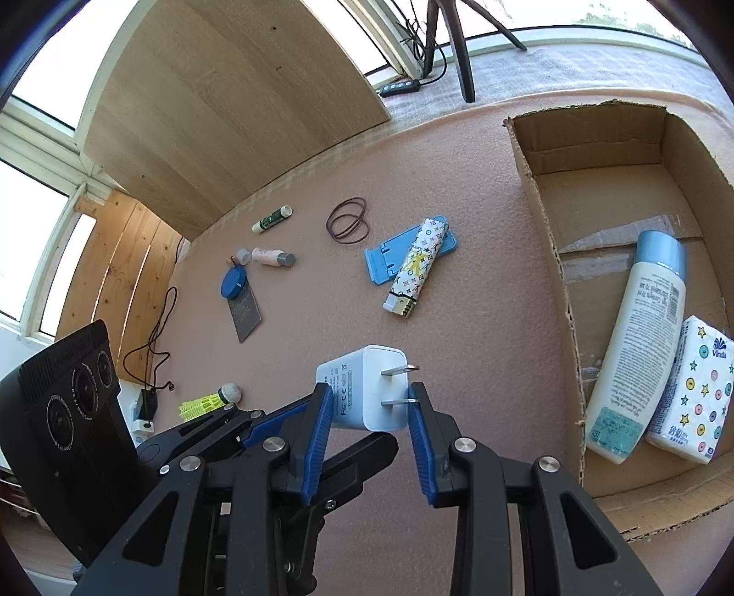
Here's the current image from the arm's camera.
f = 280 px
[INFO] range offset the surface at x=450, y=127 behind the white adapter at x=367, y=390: 14.4 cm
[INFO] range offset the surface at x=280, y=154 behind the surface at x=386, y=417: 27.0 cm
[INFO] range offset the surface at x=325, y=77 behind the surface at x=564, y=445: 13.2 cm
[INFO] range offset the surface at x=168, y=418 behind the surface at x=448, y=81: 12.9 cm
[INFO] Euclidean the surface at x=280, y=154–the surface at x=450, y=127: 26.7 cm
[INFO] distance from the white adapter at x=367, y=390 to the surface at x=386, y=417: 1.4 cm
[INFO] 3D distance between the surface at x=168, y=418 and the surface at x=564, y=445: 58.8 cm
